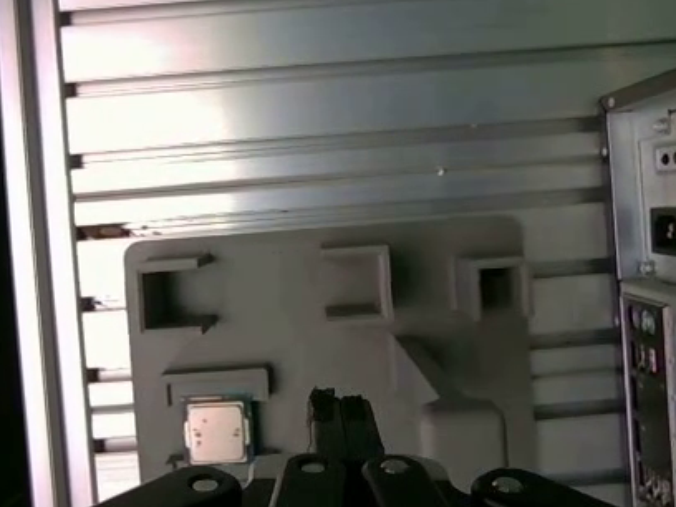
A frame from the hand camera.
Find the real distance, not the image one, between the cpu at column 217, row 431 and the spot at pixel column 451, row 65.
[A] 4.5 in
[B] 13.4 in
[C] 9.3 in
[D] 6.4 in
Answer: [C] 9.3 in
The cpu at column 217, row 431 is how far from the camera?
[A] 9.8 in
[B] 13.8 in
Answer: [B] 13.8 in
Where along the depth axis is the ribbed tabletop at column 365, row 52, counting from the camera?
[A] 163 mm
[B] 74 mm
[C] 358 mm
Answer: [C] 358 mm
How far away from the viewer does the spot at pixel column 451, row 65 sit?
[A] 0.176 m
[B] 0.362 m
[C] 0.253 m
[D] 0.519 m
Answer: [B] 0.362 m
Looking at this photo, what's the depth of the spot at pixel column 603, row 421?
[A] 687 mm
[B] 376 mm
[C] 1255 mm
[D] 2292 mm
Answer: [B] 376 mm
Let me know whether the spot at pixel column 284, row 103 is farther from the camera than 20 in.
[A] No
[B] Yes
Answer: [A] No
